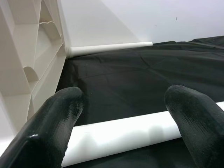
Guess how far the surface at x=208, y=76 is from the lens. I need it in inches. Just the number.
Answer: 11.5
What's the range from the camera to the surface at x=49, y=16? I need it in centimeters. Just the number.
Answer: 38.9
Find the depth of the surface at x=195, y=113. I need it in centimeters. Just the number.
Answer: 6.8
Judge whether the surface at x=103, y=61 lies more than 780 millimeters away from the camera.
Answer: No
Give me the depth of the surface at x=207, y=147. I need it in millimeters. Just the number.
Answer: 61
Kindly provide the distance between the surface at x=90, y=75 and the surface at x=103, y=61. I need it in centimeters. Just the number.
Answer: 11.6
